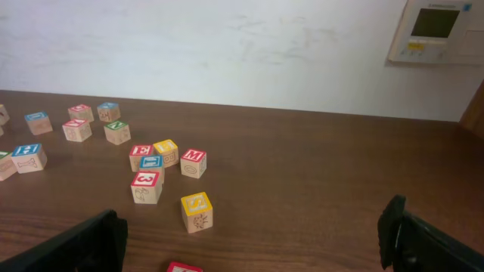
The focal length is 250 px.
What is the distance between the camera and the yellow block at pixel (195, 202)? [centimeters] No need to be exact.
~29 cm
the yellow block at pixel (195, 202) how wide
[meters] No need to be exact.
~0.03 m
